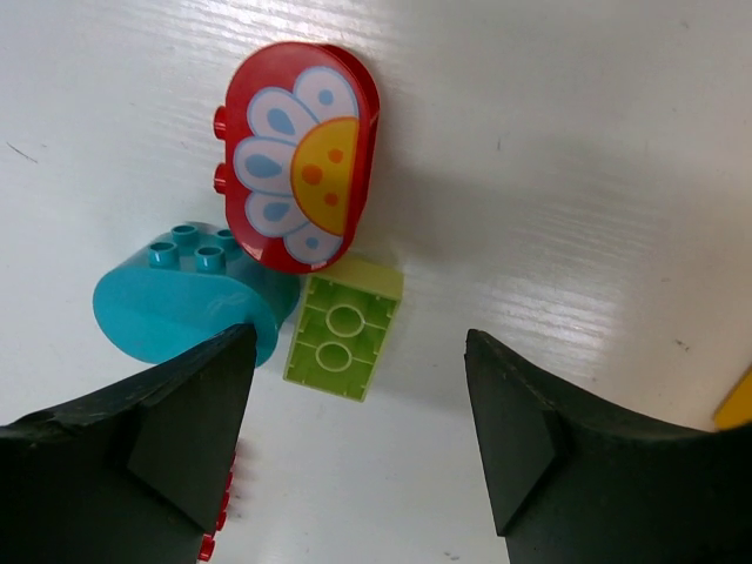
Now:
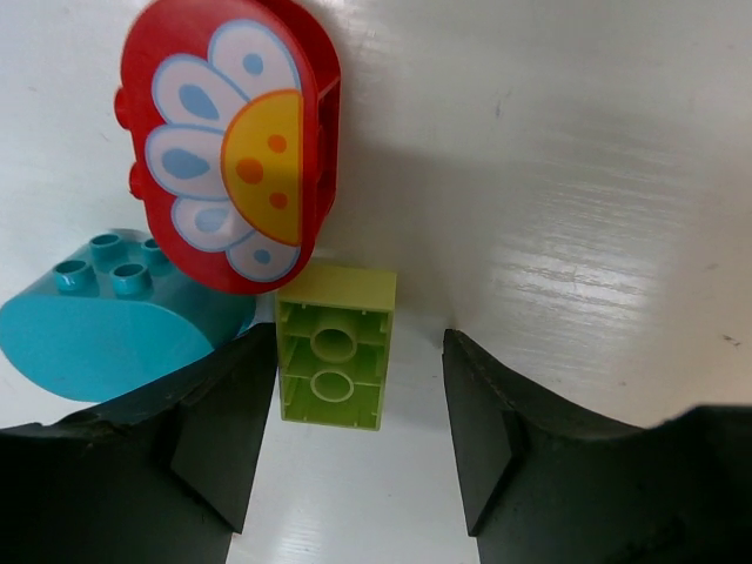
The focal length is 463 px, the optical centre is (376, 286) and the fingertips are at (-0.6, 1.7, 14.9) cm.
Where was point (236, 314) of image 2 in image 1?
[288, 289]
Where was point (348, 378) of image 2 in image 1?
[349, 352]
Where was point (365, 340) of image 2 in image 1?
[370, 322]
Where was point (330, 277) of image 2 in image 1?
[355, 266]
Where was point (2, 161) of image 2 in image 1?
[102, 160]
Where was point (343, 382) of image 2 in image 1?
[344, 355]
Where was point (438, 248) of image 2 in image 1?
[445, 251]
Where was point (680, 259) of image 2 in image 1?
[640, 272]
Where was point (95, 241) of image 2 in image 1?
[176, 229]
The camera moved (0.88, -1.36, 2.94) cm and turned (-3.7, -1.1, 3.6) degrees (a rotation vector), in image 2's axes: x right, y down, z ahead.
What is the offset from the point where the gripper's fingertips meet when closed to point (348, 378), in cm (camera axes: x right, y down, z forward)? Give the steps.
Same point in image 1: (349, 352)
Lens distortion: small
With the camera's turn undone = (349, 352) rotated by (3.7, 1.1, -3.6) degrees = (361, 323)
Disparity in y = 323 − 378 = -55 px
Pixels from centre = 323 − 286 = 37 px
Depth = (focal length × move down − pixels from centre × move ahead) / disparity = (463 × (-1.36) − 37 × 2.94) / (-55) = (-629.68 − 108.78) / (-55) = -738.46 / (-55) = 13.4 cm
Right of the camera = (x − centre x) × depth / focal length = (348 − 376) × 13.4 / 463 = -0.8 cm
Down from the camera = (y − centre y) × depth / focal length = (378 − 286) × 13.4 / 463 = 2.7 cm
Offset = (right, down, depth) − fingertips = (-0.8, 2.7, 13.4) − (-0.6, 1.7, 14.9) = (-0.2, 1.0, -1.5) cm
Is that point where the fingertips would close? yes
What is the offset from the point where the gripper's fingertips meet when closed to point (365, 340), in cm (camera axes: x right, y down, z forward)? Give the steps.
Same point in image 1: (370, 322)
Lens distortion: small
With the camera's turn undone = (370, 322) rotated by (3.7, 1.1, -3.6) degrees = (380, 292)
Disparity in y = 292 − 340 = -48 px
Pixels from centre = 292 − 286 = 6 px
Depth = (focal length × move down − pixels from centre × move ahead) / disparity = (463 × (-1.36) − 6 × 2.94) / (-48) = (-629.68 − 17.64) / (-48) = -647.32 / (-48) = 13.5 cm
Right of the camera = (x − centre x) × depth / focal length = (365 − 376) × 13.5 / 463 = -0.3 cm
Down from the camera = (y − centre y) × depth / focal length = (340 − 286) × 13.5 / 463 = 1.6 cm
Offset = (right, down, depth) − fingertips = (-0.3, 1.6, 13.5) − (-0.6, 1.7, 14.9) = (0.3, -0.1, -1.4) cm
Is that point where the fingertips would close? maybe
